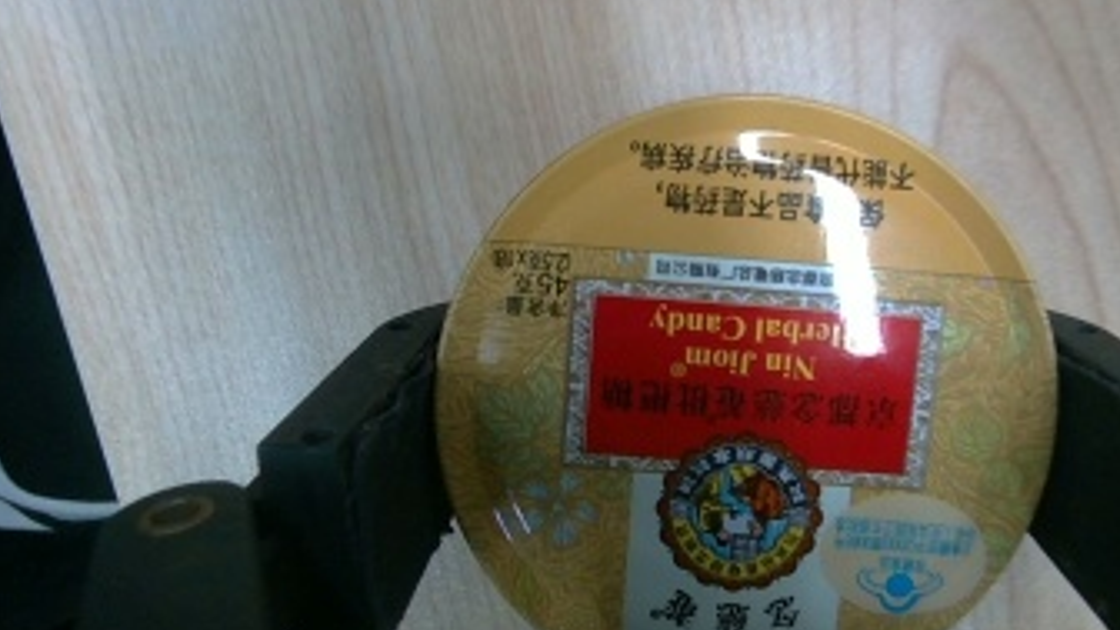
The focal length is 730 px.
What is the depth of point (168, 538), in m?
0.058
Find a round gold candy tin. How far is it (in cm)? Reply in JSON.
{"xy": [748, 378], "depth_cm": 7.0}
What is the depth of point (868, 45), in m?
0.101
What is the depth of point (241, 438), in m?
0.104
